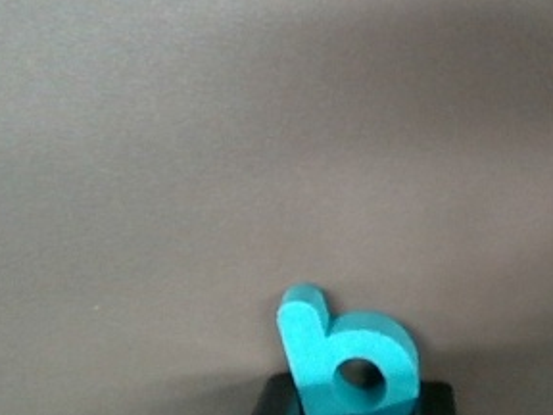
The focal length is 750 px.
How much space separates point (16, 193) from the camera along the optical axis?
15.9 cm

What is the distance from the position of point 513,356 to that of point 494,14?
0.070m

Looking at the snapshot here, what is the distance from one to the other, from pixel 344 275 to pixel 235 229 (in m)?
0.024

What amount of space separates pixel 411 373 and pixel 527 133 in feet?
0.171

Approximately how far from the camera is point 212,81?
0.143 m

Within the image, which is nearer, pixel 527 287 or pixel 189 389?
pixel 527 287

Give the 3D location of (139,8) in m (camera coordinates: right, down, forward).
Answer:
(-0.025, -0.037, 0.141)

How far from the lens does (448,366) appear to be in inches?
6.01

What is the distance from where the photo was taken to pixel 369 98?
138mm

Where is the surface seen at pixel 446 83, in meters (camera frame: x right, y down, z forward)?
(0.031, -0.023, 0.134)

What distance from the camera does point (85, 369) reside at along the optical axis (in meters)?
0.170

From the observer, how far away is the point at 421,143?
0.138m

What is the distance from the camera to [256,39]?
139 millimetres

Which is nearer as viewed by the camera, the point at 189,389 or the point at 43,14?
the point at 43,14

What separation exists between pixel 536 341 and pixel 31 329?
10.5 cm

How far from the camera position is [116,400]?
17.1 centimetres

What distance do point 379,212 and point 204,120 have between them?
3.8 centimetres

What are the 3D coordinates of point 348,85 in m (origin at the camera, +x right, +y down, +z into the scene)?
(0.013, -0.023, 0.138)

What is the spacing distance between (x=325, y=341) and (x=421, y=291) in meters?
0.021

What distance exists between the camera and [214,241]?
154 mm
